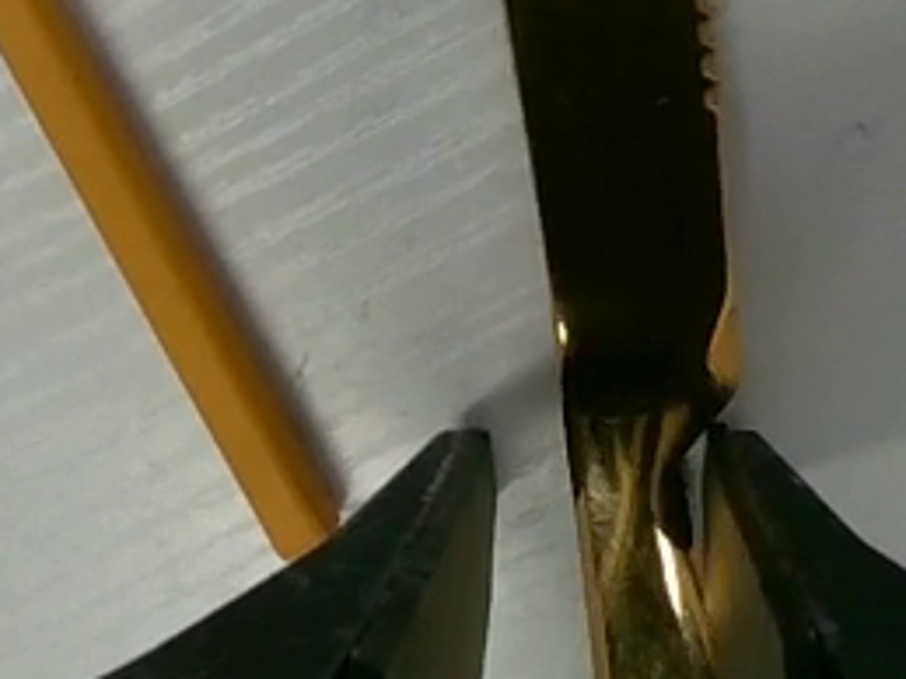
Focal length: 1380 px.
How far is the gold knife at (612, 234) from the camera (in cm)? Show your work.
Physical span ~ 1.8 cm
Edge pixels: (546, 244), (727, 219)
Span in the image = sqrt((727 - 546)**2 + (244 - 219)**2) = 183 px
Depth = focal length * physical span / span in the image = 1380 * 1.8 / 183 = 13.6 cm
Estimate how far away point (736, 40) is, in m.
0.127
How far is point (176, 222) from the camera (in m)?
0.136
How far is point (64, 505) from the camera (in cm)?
15.1
